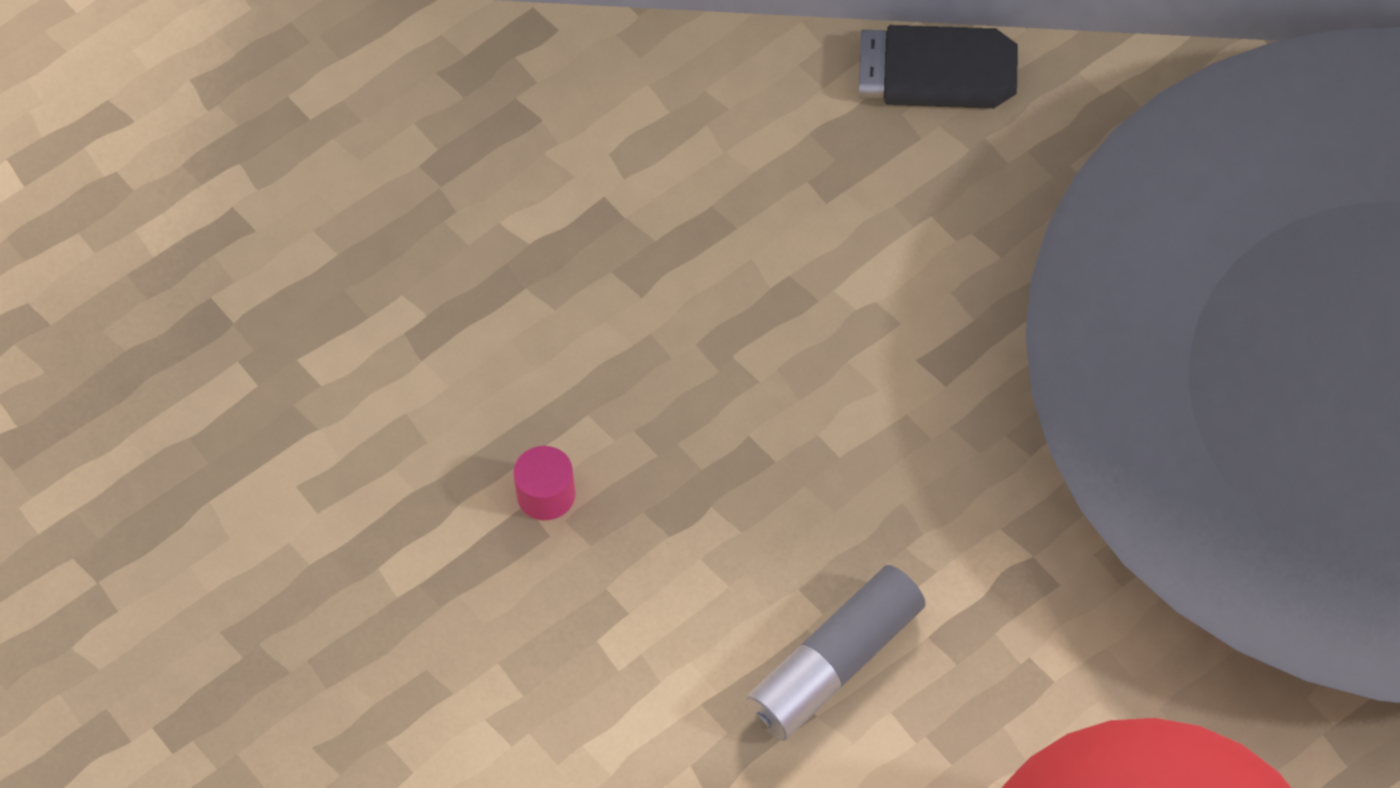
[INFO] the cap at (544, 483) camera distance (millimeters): 814
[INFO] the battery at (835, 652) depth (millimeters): 787
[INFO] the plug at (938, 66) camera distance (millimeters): 882
